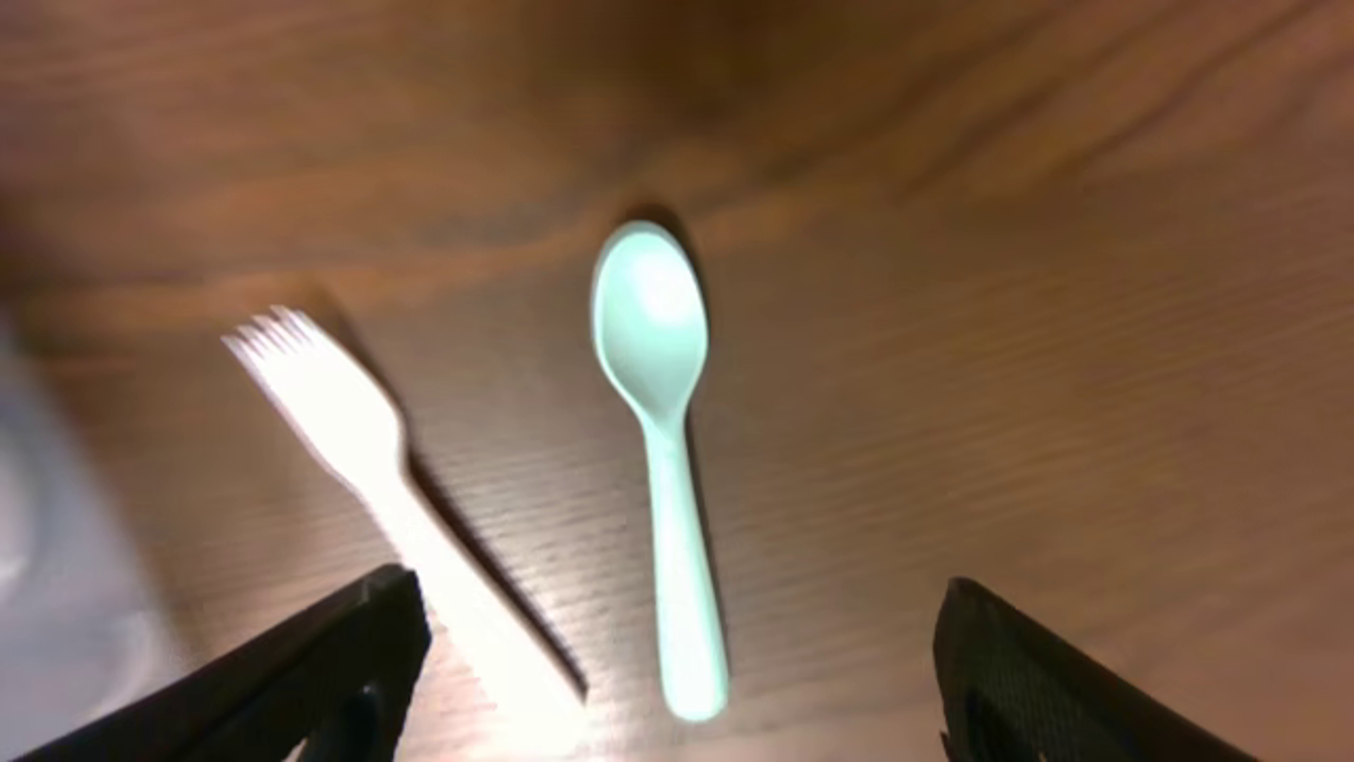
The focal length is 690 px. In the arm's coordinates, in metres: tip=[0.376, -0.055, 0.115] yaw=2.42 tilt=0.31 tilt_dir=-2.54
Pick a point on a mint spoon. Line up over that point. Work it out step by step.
Mint spoon: at (661, 424)
Spot straight below the gripper: (642, 444)
Gap right in the image ≈ 0.005 m
Gap up in the image ≈ 0.006 m
Image right, in the arm's axes = (cos(yaw), sin(yaw)) = (cos(2.42), sin(2.42)) = (-0.751, 0.661)
Image up, in the arm's axes = (-sin(yaw), cos(yaw)) = (-0.661, -0.751)
Move = gap right · image right + gap up · image up = 0.005 · (-0.751, 0.661) + 0.006 · (-0.661, -0.751) = (-0.008, -0.001) m
Goal = tip + move = (0.376, -0.055) + (-0.008, -0.001) = (0.368, -0.056) m
Distance to move = √((-0.008)² + (-0.001)²) = 0.008 m
Lined up already (within 0.02 m)? 0.008 < 0.02, so yes
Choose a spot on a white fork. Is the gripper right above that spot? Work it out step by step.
White fork: at (362, 458)
Spot straight below the gripper: (642, 444)
Gap right in the image ≈ -0.085 m
Gap up in the image ≈ -0.004 m
Image right, in the arm's axes = (cos(yaw), sin(yaw)) = (cos(2.42), sin(2.42)) = (-0.751, 0.661)
Image up, in the arm's axes = (-sin(yaw), cos(yaw)) = (-0.661, -0.751)
Move = gap right · image right + gap up · image up = -0.085 · (-0.751, 0.661) + (-0.004) · (-0.661, -0.751) = (0.066, -0.053) m
Goal = tip + move = (0.376, -0.055) + (0.066, -0.053) = (0.442, -0.108) m
Distance to move = √(0.066² + (-0.053)²) = 0.085 m
Lined up (within 0.02 m)? 0.085 ≥ 0.02, so no
